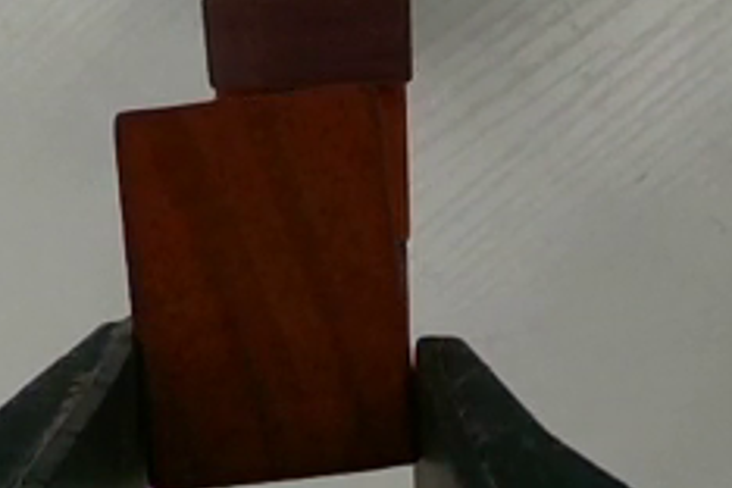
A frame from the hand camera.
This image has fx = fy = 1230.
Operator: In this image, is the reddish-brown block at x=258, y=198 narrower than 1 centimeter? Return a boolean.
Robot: False
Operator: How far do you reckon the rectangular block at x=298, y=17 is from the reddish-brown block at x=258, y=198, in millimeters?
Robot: 46
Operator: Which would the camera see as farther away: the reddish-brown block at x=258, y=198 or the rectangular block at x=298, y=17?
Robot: rectangular block
